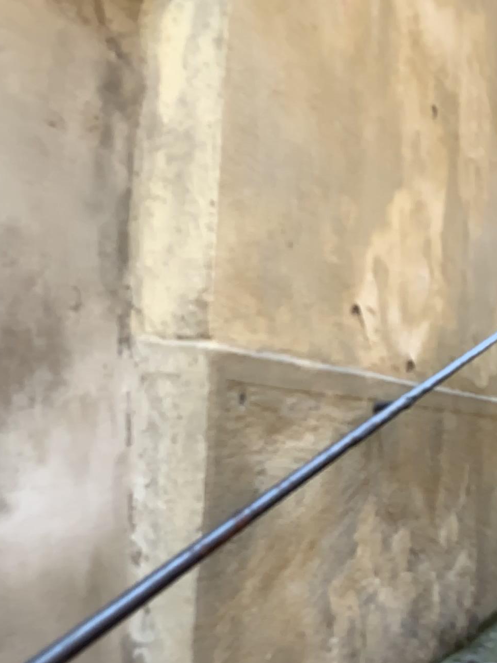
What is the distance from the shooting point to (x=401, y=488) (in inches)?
80.5

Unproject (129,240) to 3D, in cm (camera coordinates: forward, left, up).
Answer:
(142, 20, 16)

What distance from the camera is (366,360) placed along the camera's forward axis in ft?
6.27

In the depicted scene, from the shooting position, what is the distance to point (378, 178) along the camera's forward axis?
2.02 m

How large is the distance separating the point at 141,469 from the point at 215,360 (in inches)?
8.5

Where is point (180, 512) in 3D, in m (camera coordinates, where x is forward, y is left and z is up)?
(1.28, 0.11, -0.29)

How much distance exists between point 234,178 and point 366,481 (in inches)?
31.5

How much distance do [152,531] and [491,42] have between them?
251 centimetres

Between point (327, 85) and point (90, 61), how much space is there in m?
0.59

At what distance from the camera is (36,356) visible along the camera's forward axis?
1.22 meters

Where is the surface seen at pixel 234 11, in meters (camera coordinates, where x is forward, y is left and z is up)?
(1.47, 0.02, 0.57)

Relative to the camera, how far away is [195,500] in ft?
4.20

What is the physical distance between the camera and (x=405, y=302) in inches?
85.0

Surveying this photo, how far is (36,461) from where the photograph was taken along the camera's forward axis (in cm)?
118

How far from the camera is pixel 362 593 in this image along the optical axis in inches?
71.2

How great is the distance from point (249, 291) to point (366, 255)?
56 cm

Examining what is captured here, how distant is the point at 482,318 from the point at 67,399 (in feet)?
6.49

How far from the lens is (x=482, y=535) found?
2751 millimetres
